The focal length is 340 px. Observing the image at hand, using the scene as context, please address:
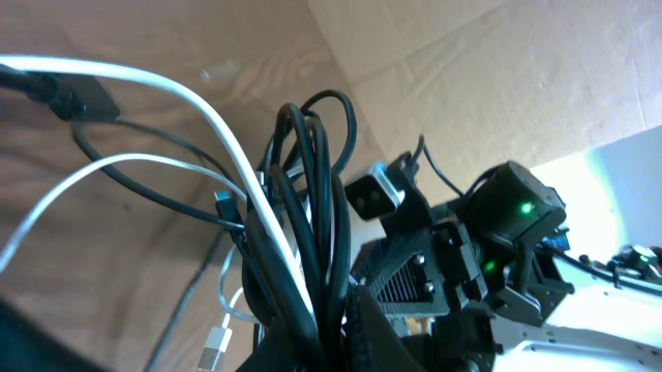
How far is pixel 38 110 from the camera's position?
22.8 cm

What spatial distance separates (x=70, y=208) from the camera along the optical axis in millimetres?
224

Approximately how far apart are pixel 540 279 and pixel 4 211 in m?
0.425

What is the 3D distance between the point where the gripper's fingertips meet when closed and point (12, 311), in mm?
199

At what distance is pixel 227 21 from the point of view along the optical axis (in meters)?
0.481

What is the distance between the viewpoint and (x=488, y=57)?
2.549ft

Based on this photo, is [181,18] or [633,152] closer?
[181,18]

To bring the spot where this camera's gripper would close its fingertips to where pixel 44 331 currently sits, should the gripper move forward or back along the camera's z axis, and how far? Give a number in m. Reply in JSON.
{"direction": "forward", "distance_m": 0.096}

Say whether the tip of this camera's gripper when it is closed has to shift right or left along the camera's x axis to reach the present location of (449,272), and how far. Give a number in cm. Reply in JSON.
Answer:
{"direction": "right", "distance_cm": 8.9}

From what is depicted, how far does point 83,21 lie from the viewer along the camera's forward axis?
0.281 metres

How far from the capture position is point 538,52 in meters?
0.749

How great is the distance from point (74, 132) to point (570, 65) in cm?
91.1

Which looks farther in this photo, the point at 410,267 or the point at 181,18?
the point at 181,18

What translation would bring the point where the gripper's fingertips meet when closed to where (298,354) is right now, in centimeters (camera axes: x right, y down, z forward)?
(-0.5, -0.4, -3.6)

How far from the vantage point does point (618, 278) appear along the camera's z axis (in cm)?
33.5

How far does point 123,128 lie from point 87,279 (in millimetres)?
126

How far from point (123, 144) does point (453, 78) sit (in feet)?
2.455

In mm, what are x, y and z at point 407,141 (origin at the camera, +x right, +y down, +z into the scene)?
(197, -122, 908)

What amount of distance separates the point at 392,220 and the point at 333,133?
411mm

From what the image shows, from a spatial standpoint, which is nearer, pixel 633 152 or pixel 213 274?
pixel 213 274

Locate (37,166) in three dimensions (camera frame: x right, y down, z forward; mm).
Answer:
(-193, -13, 216)

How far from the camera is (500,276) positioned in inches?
12.53

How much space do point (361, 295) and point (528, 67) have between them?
869 mm

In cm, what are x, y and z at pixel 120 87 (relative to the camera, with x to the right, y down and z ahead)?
(-18.6, -8.6, 29.0)

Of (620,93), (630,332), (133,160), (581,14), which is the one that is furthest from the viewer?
(620,93)

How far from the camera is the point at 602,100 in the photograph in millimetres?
764

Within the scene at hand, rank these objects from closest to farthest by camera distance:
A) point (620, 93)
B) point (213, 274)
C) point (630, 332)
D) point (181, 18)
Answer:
point (213, 274) → point (630, 332) → point (181, 18) → point (620, 93)
